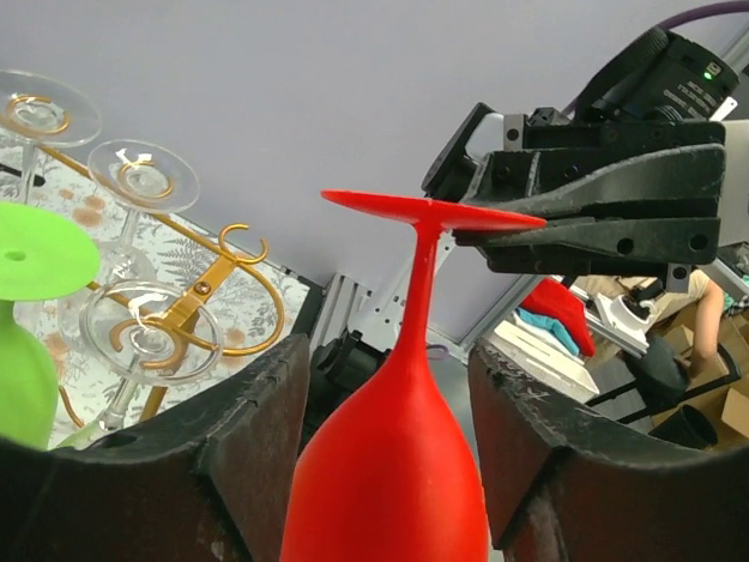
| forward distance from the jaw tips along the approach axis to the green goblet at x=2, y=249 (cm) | 9 |
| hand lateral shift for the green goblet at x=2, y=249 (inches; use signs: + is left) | 8 |
